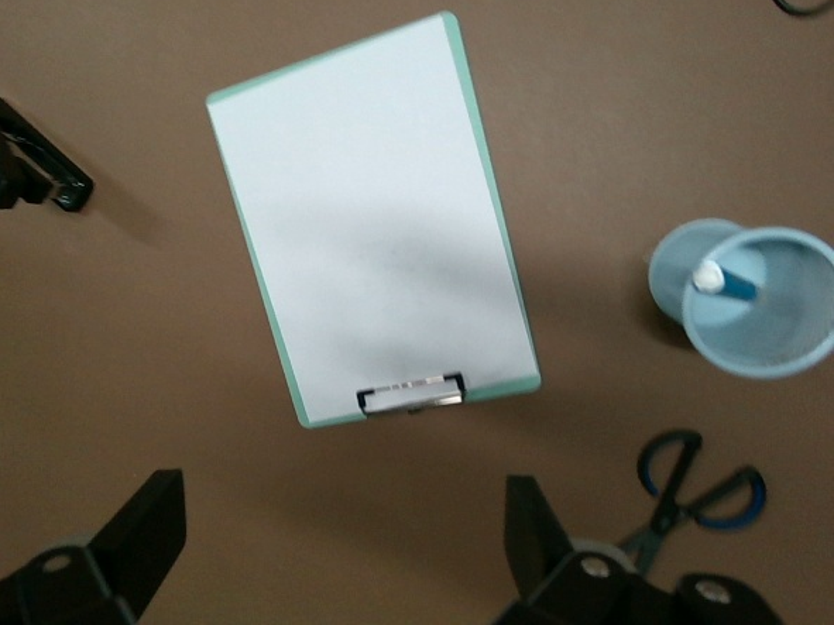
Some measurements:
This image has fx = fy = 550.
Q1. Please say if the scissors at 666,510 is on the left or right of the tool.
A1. Right.

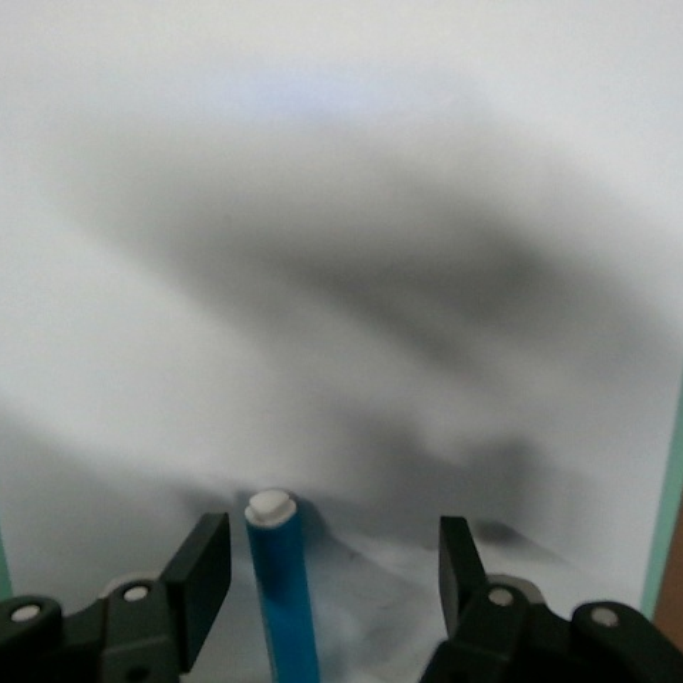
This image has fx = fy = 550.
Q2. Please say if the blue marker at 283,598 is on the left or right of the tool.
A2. Left.

